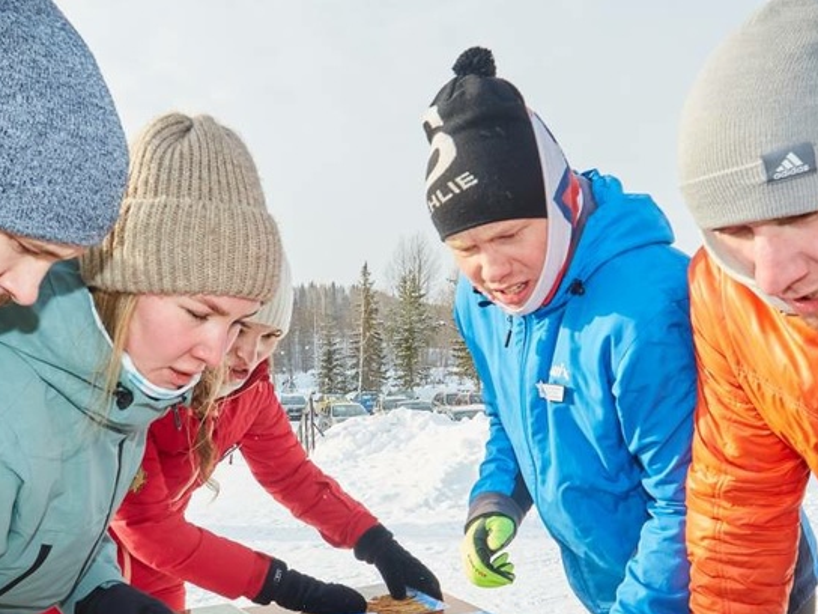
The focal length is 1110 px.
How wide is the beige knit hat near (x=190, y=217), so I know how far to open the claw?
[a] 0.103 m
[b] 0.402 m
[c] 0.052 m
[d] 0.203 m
d
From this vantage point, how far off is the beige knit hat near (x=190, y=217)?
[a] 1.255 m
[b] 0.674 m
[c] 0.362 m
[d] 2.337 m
a
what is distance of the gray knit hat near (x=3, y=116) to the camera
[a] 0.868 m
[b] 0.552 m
a
